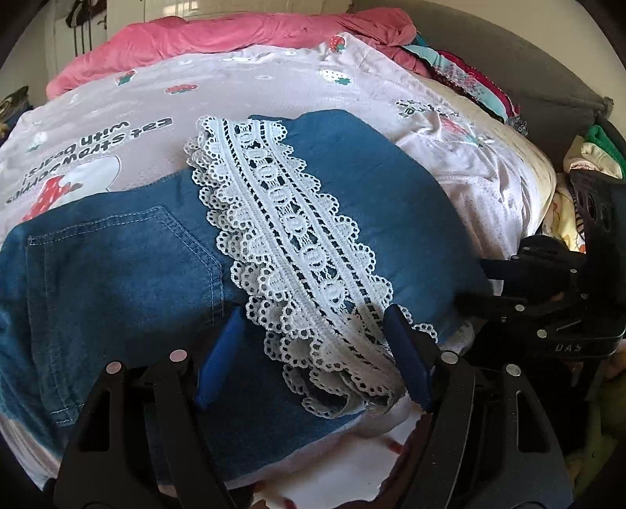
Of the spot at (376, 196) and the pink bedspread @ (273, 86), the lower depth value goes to the spot at (376, 196).
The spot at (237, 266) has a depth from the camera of 111 mm.
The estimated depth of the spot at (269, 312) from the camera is 102 mm.
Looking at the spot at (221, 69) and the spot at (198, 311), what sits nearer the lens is the spot at (198, 311).
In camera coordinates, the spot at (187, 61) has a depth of 384 mm.
